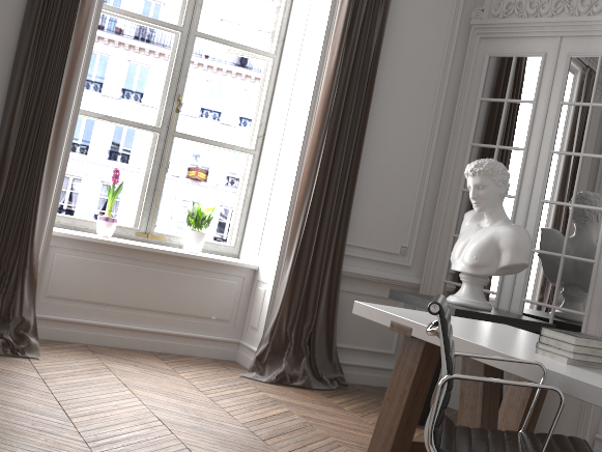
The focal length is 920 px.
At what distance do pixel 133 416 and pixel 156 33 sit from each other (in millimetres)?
5687

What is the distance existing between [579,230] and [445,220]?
113 cm

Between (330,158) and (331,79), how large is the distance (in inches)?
21.1

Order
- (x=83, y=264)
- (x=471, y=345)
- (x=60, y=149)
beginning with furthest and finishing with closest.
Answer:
(x=83, y=264) > (x=60, y=149) > (x=471, y=345)

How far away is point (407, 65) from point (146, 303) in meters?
2.47

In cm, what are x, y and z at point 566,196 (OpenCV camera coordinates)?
(172, -19, 584)

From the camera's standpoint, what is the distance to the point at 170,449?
13.2 ft

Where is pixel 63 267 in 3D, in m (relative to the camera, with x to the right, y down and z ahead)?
(-1.51, 0.26, 6.04)

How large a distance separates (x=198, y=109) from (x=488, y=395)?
20.4 feet

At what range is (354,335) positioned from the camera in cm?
655

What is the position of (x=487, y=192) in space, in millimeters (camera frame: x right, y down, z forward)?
(1131, -203, 5483)

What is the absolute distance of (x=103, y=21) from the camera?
9.14m

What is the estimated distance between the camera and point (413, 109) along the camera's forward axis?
659 cm

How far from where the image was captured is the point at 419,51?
259 inches

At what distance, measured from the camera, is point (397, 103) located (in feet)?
21.4

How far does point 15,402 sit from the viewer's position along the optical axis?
432 centimetres

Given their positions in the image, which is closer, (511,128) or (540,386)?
(540,386)

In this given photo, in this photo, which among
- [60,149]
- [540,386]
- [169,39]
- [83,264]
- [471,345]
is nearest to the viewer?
[540,386]

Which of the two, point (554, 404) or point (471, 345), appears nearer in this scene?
point (471, 345)

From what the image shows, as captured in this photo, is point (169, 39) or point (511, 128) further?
point (169, 39)

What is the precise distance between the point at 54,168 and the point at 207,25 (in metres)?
4.35

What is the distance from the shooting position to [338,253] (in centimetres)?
631

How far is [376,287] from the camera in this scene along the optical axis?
21.7 feet
